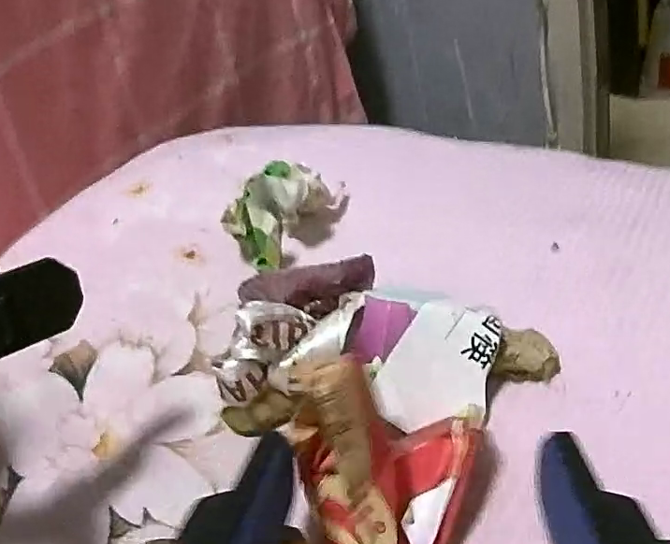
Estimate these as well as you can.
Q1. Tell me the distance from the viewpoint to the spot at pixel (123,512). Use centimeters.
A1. 14.0cm.

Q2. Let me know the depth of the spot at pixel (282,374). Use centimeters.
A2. 16.0cm.

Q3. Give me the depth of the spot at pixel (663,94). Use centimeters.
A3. 126.6cm.

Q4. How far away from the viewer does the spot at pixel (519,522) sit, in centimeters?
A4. 11.7cm.

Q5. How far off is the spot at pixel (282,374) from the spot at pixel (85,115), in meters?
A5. 0.299m.

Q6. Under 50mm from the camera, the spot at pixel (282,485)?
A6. No.

